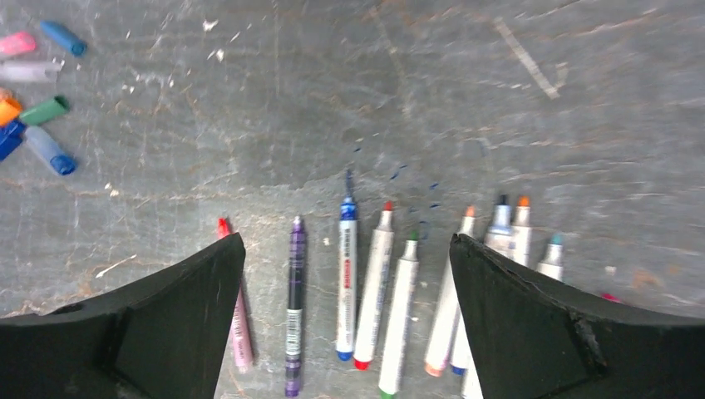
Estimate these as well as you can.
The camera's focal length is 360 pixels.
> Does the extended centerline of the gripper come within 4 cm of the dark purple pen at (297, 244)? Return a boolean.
false
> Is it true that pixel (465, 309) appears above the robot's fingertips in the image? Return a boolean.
False.
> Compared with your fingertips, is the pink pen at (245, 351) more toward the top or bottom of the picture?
The pink pen at (245, 351) is closer to the bottom edge than the fingertips.
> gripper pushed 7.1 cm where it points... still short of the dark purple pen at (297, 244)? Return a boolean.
false
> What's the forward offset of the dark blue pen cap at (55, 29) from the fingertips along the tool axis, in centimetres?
18.5 cm from the fingertips.
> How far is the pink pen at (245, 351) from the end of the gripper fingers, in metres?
Roughly 0.148 m.
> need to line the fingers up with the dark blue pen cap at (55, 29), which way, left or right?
Left!
